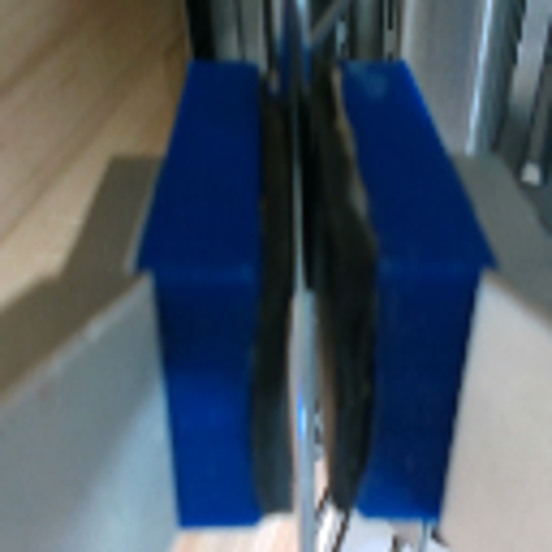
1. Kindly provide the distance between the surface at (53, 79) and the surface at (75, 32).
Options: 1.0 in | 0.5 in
0.5 in
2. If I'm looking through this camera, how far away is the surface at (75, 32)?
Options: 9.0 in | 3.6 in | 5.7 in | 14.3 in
5.7 in
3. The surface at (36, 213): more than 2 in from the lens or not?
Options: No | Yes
Yes
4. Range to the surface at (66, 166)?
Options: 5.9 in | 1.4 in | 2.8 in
5.9 in
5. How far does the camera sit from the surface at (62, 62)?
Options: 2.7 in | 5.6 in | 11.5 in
5.6 in
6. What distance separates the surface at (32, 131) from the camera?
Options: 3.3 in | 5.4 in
5.4 in
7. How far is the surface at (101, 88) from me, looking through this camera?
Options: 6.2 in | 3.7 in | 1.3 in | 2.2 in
6.2 in
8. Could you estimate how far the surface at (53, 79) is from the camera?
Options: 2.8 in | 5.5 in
5.5 in
